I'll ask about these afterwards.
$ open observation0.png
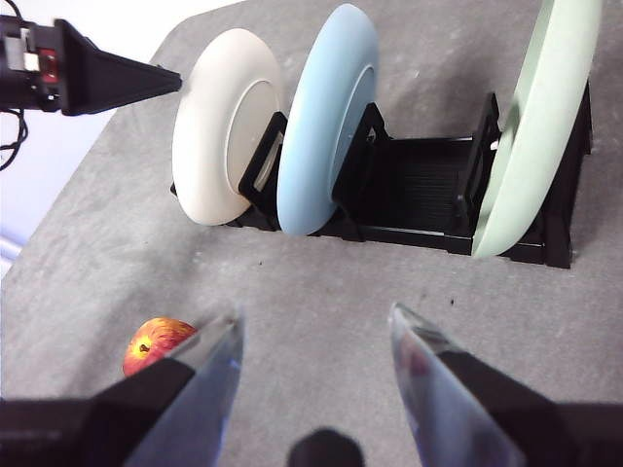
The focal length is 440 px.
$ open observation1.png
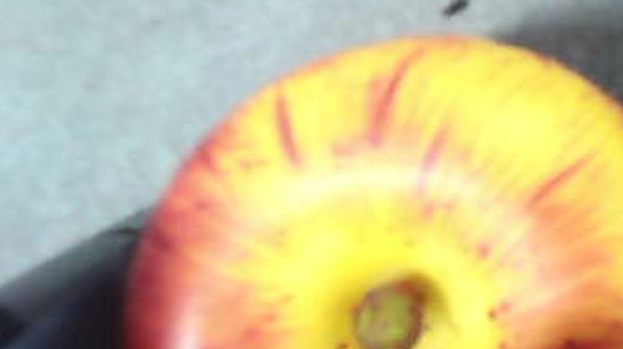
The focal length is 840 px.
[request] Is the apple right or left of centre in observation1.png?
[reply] right
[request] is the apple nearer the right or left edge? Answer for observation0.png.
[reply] left
